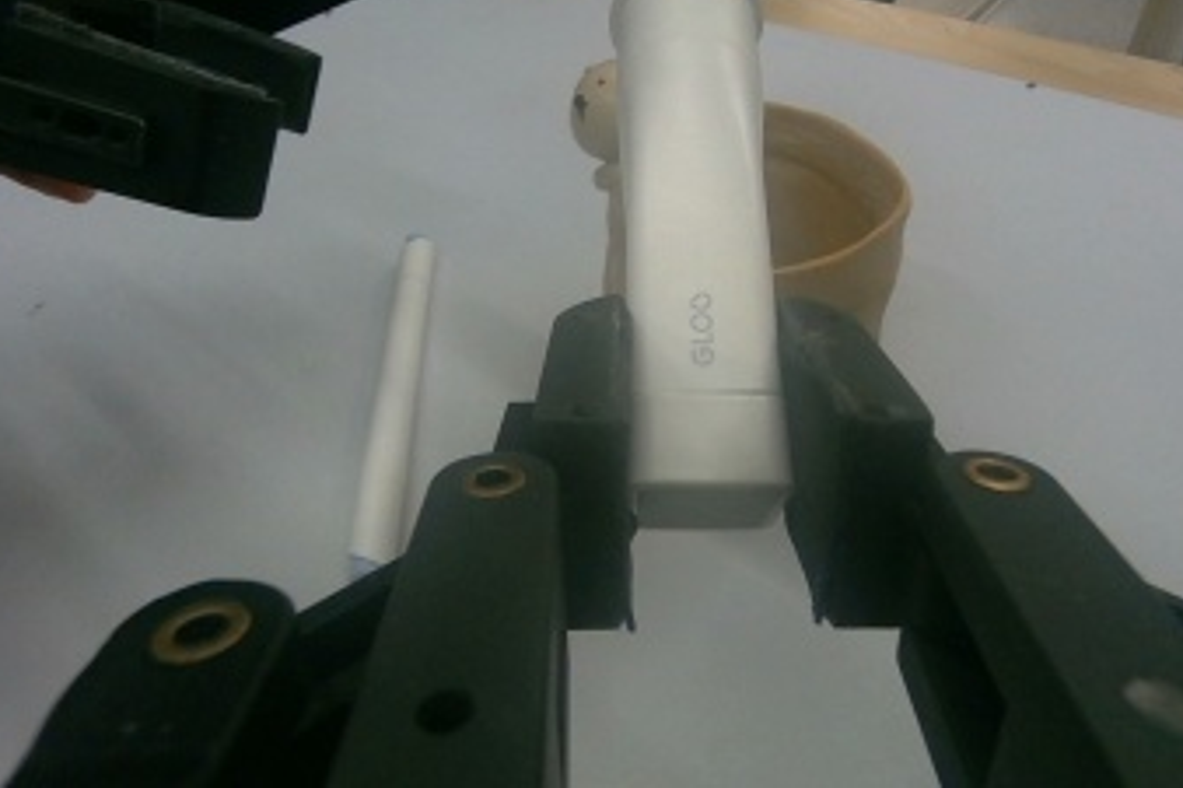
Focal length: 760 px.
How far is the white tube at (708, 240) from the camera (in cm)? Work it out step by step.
Real span ≈ 1.7 cm
Edges: (625, 245), (768, 237)
Span in the image = √((768 − 625)² + (245 − 237)²) = 143 px
Depth = focal length × real span ÷ span in the image = 760 × 1.7 ÷ 143 = 9.0 cm
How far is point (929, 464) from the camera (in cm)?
6.6
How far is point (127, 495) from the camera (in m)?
0.23
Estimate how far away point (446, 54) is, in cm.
42.6
